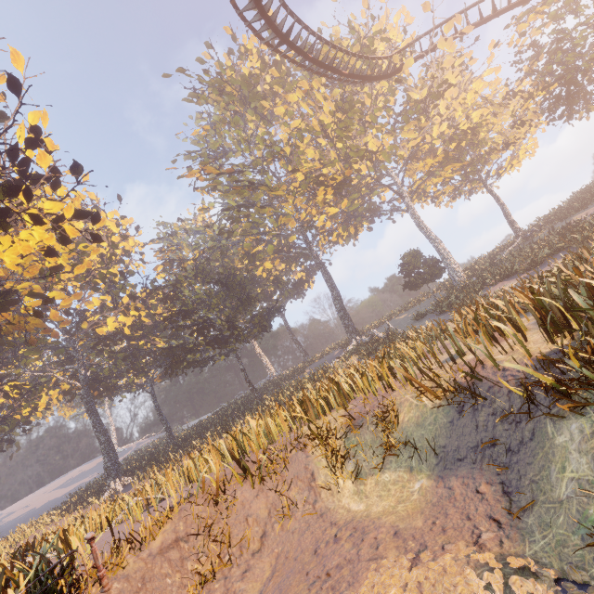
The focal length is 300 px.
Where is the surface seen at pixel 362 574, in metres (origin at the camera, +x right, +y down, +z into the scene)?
(0.96, 4.08, 4.36)

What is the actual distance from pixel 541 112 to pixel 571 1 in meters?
9.82

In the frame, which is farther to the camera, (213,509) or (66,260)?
(66,260)

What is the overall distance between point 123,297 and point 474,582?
36656 mm

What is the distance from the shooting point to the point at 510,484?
448cm

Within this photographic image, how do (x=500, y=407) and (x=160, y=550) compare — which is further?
(x=160, y=550)

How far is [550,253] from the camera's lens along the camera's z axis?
20.2m

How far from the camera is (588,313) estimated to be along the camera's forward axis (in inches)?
195

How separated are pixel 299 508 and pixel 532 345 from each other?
614 cm

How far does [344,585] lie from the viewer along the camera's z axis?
4344 mm

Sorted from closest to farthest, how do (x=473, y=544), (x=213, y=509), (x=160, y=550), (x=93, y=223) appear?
(x=473, y=544), (x=160, y=550), (x=213, y=509), (x=93, y=223)

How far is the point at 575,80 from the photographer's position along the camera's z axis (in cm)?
2397

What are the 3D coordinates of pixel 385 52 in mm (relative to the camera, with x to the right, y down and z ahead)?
(10716, -29567, 35906)

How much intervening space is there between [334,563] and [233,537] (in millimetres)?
2790

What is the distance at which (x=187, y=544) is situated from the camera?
645 cm

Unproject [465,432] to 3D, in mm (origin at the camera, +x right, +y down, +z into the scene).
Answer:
(3208, 2590, 5656)

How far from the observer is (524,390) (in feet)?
15.1

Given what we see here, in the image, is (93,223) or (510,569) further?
(93,223)

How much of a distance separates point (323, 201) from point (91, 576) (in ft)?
110

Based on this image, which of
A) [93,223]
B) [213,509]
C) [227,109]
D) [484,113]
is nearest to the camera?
[213,509]

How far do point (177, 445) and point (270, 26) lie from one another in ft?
134

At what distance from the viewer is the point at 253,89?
35.3 meters

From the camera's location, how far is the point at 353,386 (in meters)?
11.2
